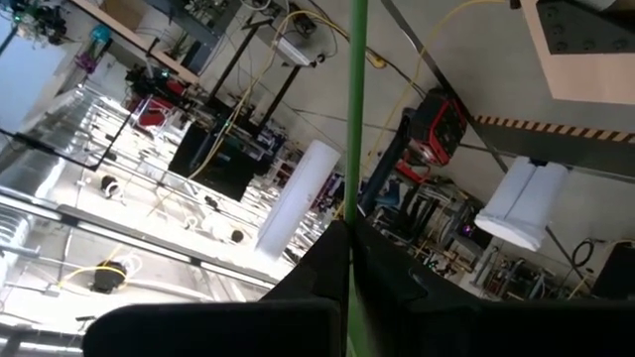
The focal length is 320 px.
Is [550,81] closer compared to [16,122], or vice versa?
[550,81]

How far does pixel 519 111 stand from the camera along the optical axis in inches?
83.55

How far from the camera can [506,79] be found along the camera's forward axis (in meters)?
1.918

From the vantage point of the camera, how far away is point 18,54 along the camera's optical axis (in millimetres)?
2405

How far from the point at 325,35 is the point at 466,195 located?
9.826 feet

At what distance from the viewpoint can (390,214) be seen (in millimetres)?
4483

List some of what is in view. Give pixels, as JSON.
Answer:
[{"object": "stem", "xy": [354, 118]}]

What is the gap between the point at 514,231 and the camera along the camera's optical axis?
2232mm

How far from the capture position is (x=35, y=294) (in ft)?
7.462

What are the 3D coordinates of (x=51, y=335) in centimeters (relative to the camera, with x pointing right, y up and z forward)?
(-172.5, -98.8, 203.4)

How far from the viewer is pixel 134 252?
3.303 metres

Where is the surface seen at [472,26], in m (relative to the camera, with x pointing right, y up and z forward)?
(0.806, 0.822, 1.686)

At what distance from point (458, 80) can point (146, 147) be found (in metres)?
3.239

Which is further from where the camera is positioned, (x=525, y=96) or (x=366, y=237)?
(x=525, y=96)

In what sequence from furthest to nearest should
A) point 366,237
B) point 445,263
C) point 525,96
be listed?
point 445,263, point 525,96, point 366,237

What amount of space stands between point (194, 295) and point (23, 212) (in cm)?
172.5

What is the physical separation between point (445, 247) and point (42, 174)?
188.79 inches

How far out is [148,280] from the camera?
321.2cm
